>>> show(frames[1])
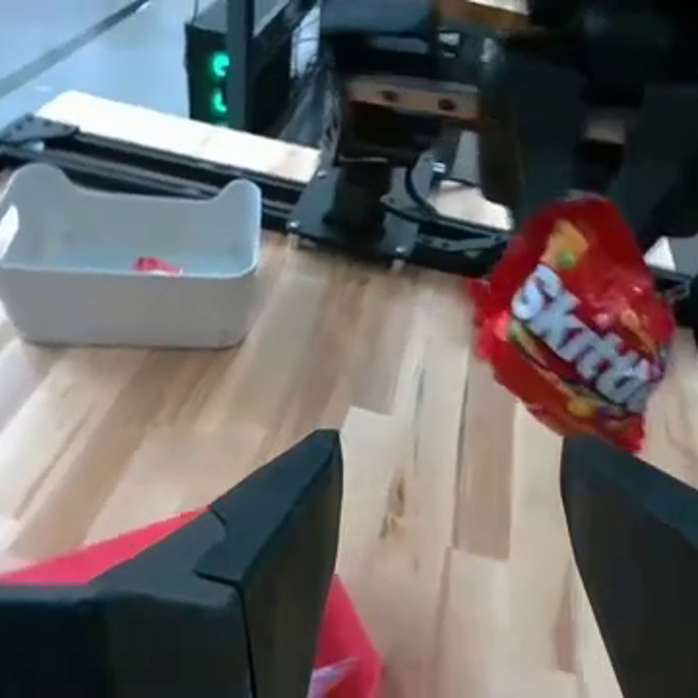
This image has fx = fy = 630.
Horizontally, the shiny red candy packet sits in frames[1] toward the right.
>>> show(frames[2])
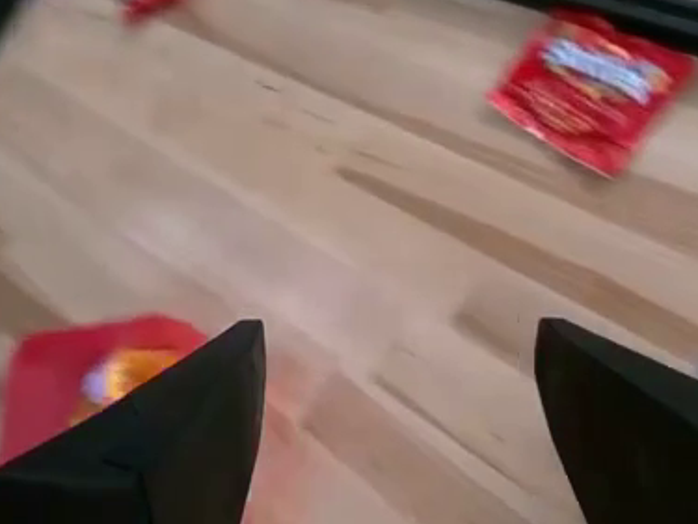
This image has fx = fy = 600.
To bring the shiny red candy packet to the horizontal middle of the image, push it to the left.
